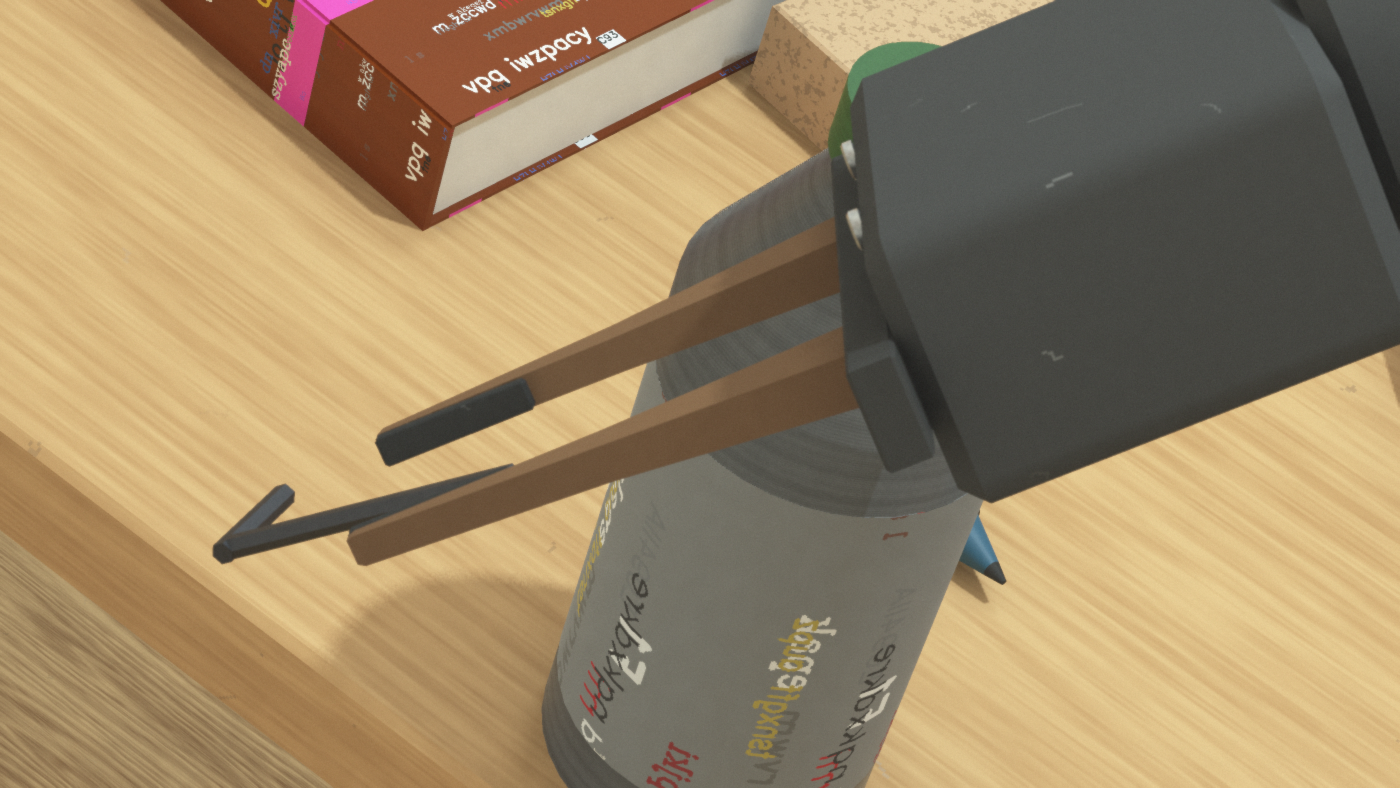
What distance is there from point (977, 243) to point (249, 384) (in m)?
0.387

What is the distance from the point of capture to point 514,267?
0.862 meters

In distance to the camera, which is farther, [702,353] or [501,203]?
[501,203]

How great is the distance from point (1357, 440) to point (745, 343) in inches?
9.70

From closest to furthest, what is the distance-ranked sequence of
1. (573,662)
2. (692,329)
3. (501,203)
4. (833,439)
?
(692,329) < (833,439) < (573,662) < (501,203)

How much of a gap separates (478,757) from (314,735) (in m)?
0.038

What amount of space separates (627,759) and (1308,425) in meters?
0.211

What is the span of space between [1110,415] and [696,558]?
0.838 ft

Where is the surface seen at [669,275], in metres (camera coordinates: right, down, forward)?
(-0.007, -0.026, 0.872)

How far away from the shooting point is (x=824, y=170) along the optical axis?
2.228 ft

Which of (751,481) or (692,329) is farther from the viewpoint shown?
(751,481)

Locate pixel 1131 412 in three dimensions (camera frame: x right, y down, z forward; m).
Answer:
(0.049, 0.002, 0.459)

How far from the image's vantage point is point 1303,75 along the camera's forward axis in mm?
449

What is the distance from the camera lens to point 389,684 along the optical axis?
77.2cm

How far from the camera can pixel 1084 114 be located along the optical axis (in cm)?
47.0

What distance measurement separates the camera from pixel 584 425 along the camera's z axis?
2.735 feet

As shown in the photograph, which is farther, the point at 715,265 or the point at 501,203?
the point at 501,203

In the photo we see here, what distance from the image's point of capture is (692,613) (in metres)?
0.716

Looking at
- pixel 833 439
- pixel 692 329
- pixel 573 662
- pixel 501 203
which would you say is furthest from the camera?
pixel 501 203

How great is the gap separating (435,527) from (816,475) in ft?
0.675

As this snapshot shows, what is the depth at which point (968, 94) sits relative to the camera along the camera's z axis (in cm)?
50.1

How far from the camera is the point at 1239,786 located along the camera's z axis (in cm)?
80.5

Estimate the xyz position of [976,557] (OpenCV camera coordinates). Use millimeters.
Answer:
(56, 33, 821)
